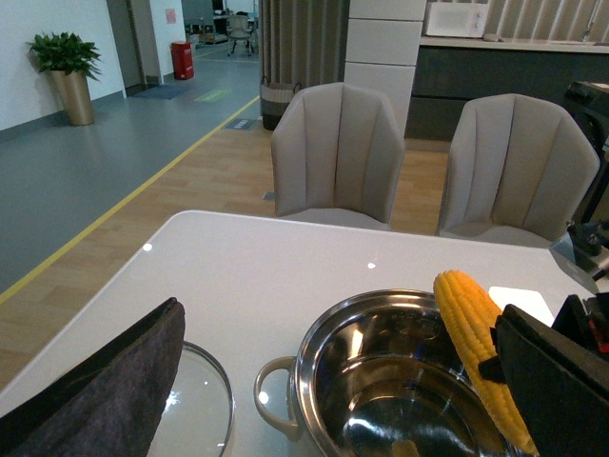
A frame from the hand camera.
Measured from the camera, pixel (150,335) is 0.082 metres away.
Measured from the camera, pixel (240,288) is 0.662 metres away.
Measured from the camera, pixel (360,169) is 1.437 metres away.
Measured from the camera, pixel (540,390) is 0.083 metres away.
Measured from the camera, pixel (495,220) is 1.410 metres away.
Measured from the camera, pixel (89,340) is 0.552 metres away.
